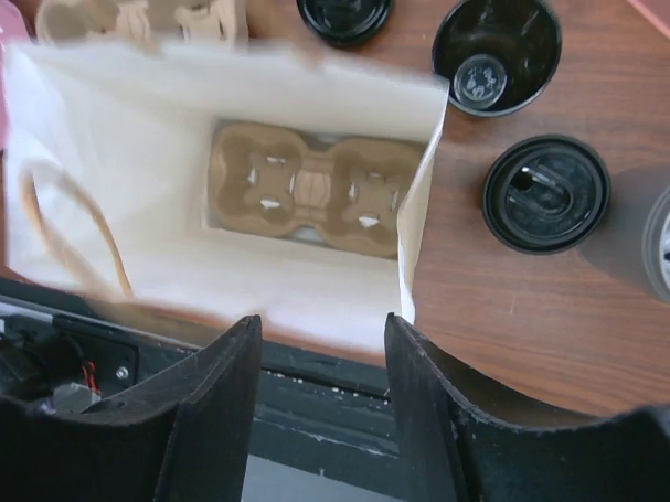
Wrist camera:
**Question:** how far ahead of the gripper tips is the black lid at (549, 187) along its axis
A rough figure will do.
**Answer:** 17 centimeters in the pointing direction.

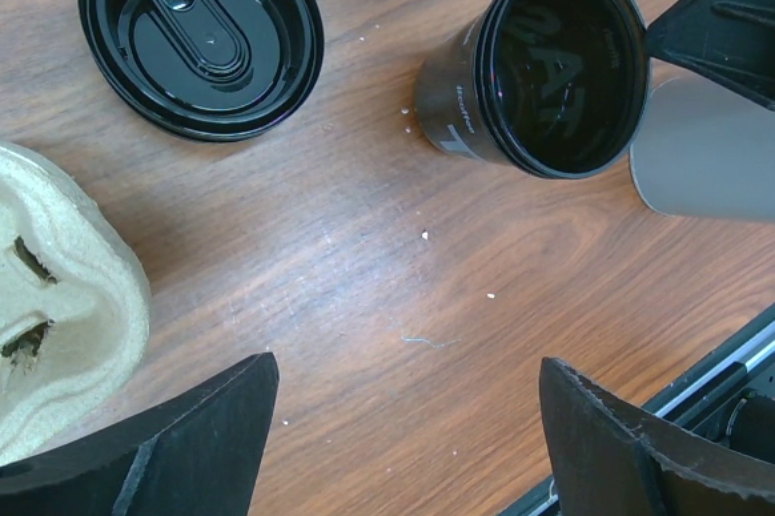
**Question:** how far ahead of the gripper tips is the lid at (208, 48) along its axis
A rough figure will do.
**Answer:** 14 centimeters in the pointing direction.

